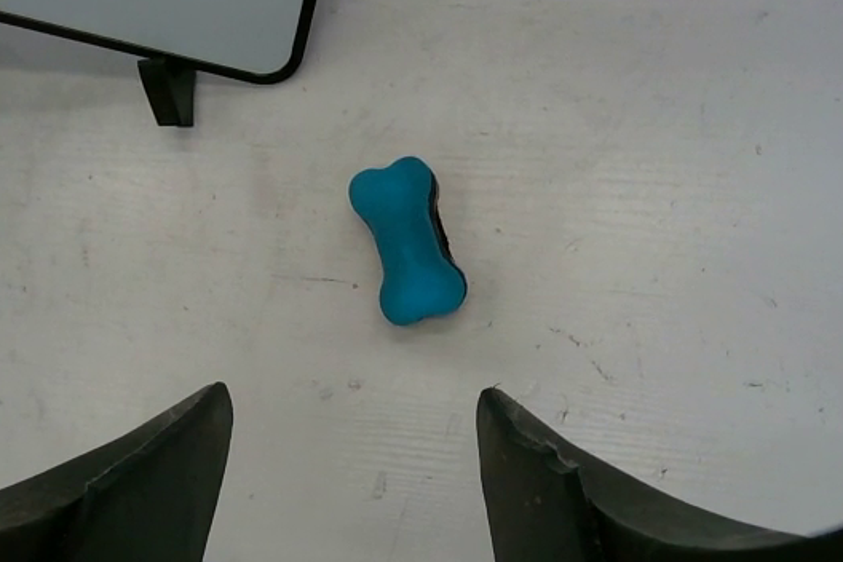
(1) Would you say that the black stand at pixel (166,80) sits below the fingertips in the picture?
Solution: No.
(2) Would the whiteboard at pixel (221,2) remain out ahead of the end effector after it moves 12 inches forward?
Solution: No.
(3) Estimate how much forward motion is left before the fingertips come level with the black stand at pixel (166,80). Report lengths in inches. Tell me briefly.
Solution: Looks like 7.5 inches.
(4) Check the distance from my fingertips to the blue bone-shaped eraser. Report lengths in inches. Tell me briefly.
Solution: The fingertips are 5.9 inches from the blue bone-shaped eraser.
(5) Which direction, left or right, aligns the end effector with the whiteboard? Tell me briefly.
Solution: Going by the photo, left.
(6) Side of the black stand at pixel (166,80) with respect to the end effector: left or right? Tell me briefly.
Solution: Left!
